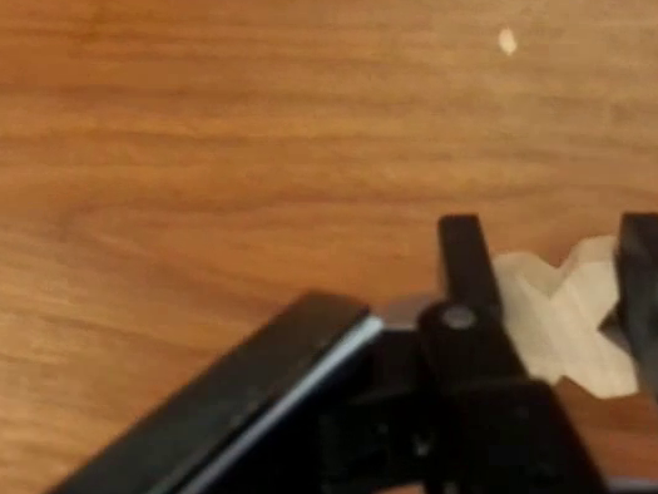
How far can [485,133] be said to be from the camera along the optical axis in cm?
20.9

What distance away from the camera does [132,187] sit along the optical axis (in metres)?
0.25

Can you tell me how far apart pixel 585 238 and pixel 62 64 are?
0.15 m

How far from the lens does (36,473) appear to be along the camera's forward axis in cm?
25.7

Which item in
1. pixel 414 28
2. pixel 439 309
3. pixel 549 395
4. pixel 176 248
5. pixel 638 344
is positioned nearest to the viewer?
pixel 549 395

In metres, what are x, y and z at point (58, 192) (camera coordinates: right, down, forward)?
(-0.073, -0.015, 0.257)

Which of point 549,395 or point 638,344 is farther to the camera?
point 638,344

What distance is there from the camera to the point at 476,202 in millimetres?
209

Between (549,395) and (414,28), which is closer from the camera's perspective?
(549,395)

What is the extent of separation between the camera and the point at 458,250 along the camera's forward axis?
0.15 meters

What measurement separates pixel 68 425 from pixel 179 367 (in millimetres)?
37

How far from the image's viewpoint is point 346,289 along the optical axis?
222 millimetres

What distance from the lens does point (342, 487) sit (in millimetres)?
124

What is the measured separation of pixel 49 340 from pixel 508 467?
0.623 ft

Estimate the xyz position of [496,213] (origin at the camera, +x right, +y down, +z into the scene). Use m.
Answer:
(0.038, -0.008, 0.207)

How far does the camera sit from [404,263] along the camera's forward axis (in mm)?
216

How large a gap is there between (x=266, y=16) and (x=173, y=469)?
157mm

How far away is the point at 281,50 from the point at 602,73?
0.263 ft

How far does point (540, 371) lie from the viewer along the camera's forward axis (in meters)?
0.18

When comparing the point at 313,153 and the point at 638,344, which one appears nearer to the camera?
the point at 638,344

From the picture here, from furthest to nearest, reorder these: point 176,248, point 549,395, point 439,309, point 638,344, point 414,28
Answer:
point 176,248
point 414,28
point 638,344
point 439,309
point 549,395

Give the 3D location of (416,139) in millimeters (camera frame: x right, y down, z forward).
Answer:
(21, -25, 215)
